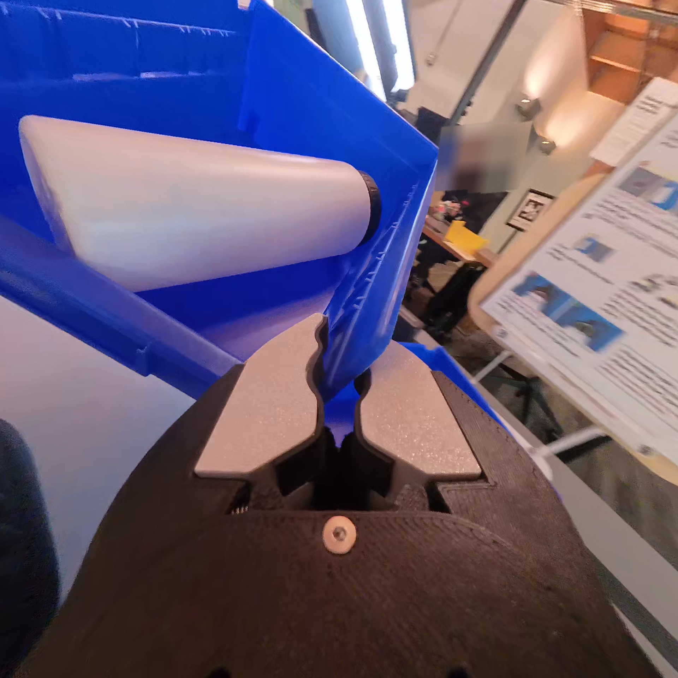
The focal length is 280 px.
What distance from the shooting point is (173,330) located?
107 millimetres

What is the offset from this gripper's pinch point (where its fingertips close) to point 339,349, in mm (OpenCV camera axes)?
(2, 12, -29)

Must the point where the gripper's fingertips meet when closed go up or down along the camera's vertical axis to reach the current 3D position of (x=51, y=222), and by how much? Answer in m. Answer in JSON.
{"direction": "up", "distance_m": 0.039}

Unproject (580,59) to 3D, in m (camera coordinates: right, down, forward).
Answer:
(3.420, -3.960, 4.031)

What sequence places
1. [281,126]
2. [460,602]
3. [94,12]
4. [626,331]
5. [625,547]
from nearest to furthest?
[460,602]
[94,12]
[281,126]
[626,331]
[625,547]

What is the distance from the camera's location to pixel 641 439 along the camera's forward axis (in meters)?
0.324

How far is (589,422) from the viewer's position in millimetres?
2449

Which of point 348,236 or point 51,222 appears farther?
point 348,236

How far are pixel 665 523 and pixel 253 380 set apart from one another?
9.701ft

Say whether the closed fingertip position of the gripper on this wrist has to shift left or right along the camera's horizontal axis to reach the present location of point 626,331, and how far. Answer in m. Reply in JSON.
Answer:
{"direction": "right", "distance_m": 0.340}

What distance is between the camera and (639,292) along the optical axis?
329 millimetres

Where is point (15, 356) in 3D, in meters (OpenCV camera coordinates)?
(-0.291, 0.016, 0.255)

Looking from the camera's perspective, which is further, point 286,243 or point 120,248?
point 286,243

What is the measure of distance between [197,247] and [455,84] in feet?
18.271

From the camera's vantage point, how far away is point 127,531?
0.175 feet

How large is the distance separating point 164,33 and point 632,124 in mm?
2743

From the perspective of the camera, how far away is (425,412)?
0.260 feet

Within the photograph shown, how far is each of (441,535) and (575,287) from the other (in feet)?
1.412

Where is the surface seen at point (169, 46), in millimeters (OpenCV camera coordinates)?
(-114, -197, 191)

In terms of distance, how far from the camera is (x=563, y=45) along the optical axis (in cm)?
362.2

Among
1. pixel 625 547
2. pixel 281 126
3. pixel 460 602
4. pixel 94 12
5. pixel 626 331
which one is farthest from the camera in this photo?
pixel 625 547

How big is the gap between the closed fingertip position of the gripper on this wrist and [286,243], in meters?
0.065

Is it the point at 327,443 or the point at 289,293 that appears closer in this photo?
the point at 289,293

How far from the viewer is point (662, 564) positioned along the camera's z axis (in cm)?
44.2

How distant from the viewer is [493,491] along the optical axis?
0.061 m

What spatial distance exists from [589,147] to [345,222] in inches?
272.58

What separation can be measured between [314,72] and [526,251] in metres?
0.332
